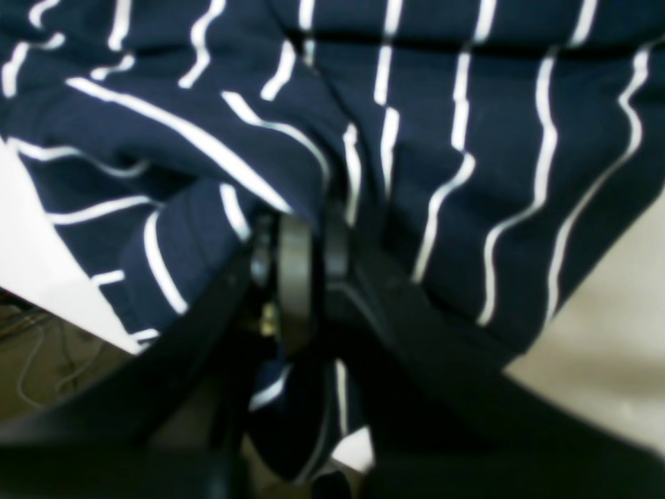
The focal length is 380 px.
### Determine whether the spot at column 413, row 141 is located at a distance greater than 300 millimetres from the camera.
No

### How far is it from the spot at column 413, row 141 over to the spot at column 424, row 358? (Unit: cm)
9.1 centimetres

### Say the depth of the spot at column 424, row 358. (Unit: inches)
2.4 inches

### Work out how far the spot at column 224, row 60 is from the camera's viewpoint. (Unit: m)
0.132 metres

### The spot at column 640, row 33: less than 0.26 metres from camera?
Yes

